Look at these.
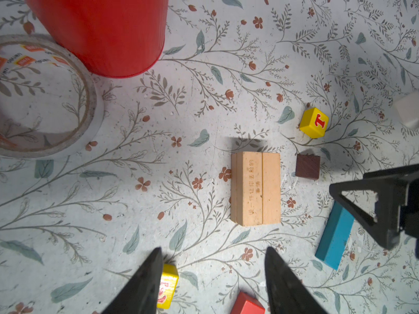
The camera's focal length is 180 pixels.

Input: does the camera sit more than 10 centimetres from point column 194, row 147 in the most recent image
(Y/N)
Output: Y
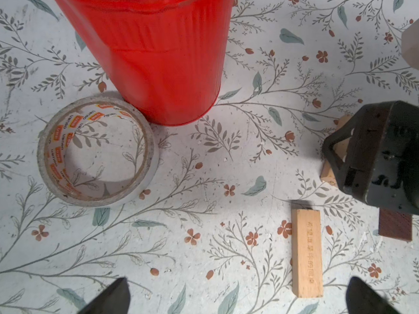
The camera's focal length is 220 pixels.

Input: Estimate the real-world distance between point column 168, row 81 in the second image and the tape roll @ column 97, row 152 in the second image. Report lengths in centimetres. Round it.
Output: 11
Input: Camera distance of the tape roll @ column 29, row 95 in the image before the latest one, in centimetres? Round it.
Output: 16
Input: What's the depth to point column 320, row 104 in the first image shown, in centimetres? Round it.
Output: 27
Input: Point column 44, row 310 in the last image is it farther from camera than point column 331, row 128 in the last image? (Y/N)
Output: N
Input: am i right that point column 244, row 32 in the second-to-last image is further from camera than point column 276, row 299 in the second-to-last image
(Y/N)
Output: Y
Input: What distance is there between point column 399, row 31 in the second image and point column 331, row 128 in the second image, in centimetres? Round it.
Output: 18
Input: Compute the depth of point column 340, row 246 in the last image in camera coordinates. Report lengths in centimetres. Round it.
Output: 21
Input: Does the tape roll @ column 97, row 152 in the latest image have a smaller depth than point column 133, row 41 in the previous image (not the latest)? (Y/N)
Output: N
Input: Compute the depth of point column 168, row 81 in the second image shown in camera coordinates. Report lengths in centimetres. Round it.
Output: 16
